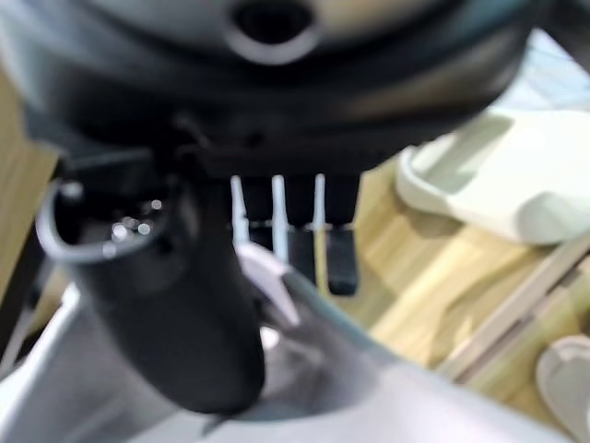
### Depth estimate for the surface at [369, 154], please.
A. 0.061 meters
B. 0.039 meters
A

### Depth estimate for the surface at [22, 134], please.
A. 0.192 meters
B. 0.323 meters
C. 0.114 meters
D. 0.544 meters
A

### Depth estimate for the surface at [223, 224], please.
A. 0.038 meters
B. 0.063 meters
B

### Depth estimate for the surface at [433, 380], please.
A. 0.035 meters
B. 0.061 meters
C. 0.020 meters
B

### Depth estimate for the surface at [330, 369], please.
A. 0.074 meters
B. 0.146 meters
A

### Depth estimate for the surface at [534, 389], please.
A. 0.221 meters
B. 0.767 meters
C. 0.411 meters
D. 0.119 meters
C

